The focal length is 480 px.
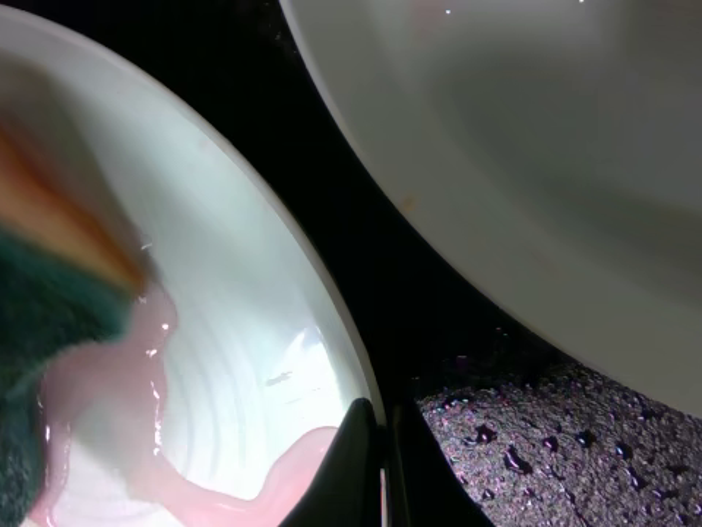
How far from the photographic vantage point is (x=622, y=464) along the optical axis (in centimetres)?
9.8

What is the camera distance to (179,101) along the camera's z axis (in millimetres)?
102

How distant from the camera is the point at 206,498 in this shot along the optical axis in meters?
0.13

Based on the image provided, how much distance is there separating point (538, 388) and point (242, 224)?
0.242 ft

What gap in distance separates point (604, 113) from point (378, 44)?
0.137 ft

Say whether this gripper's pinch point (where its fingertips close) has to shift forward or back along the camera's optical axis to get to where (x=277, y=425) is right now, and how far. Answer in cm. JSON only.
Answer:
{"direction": "forward", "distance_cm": 2.4}

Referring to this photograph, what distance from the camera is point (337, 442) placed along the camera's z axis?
0.07m

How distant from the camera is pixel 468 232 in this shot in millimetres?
83

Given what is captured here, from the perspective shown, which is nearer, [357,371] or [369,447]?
[369,447]

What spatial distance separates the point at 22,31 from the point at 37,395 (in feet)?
0.30

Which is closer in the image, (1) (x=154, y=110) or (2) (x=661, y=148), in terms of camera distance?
(2) (x=661, y=148)

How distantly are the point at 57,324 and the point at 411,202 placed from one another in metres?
0.09

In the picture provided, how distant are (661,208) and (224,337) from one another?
9.8 cm

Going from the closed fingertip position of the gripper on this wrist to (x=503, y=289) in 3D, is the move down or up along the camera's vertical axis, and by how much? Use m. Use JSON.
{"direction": "up", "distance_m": 0.030}

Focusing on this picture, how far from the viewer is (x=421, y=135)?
0.08 m

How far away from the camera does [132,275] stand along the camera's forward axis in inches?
4.65

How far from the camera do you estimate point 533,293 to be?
8.3cm

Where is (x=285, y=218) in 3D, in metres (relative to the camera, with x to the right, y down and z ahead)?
(-0.014, -0.010, 0.104)

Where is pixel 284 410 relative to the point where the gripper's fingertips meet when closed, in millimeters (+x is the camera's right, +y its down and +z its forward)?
(-20, 1, 21)

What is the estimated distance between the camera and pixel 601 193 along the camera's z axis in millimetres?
85

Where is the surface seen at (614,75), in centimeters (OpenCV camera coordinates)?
(4.6, -3.2, 7.9)

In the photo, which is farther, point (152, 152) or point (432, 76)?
point (152, 152)

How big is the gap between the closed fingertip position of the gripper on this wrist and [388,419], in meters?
0.01

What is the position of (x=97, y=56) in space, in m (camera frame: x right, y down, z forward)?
(-0.054, -0.045, 0.103)

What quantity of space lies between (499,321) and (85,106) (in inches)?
4.09
